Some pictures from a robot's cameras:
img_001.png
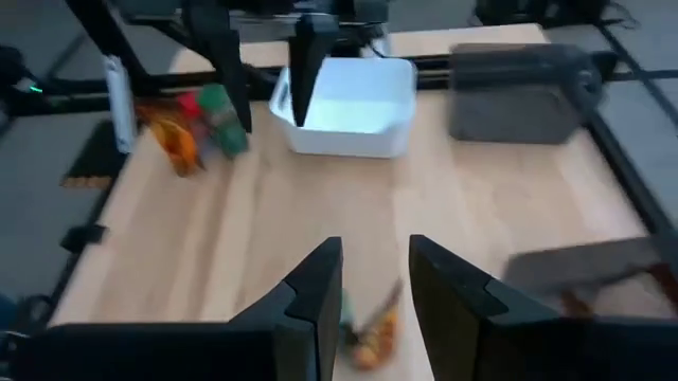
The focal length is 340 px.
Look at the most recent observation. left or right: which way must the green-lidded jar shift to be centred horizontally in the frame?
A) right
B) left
A)
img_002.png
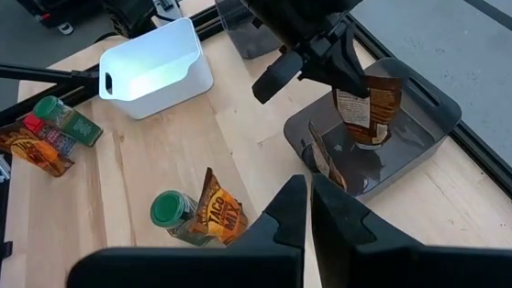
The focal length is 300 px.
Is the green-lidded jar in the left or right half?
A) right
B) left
B)
